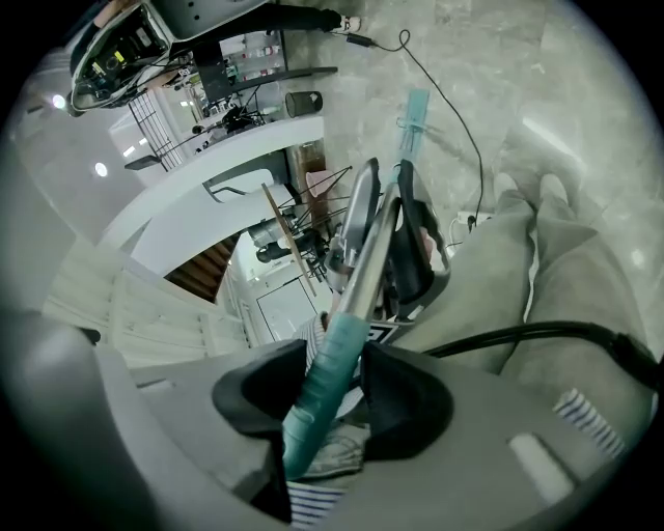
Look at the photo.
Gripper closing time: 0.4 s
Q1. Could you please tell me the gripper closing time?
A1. 0.4 s

Q2. Depth-wise, which is further back, pixel (213, 210) or the teal grip at (337, 353)?
A2. pixel (213, 210)

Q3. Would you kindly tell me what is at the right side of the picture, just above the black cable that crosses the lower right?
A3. A person's legs in khaki trousers

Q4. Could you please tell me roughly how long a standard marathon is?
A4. About 42.2 kilometres

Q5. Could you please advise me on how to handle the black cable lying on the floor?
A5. Keep it clear of feet and moving equipment, and avoid pulling on it.

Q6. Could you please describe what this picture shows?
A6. A fisheye view from a gripper shows its black jaws around a pole that is partly teal, with a seated person's legs, a pale shiny floor and a cluttered room with a curved white counter in the background.

